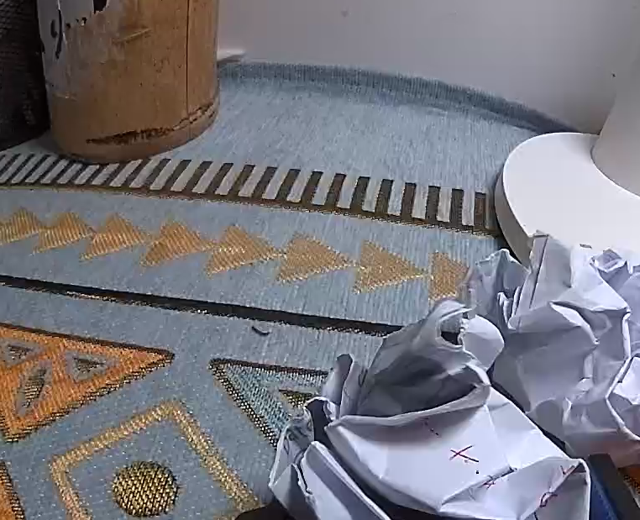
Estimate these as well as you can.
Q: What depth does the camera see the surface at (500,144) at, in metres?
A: about 0.262 m
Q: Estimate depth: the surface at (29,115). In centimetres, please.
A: about 25.5 cm
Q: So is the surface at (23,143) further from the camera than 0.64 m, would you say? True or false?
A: false
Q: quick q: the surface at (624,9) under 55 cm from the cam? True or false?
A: true
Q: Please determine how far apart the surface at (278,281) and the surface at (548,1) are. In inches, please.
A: about 8.1 in
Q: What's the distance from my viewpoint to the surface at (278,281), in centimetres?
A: about 18.1 cm
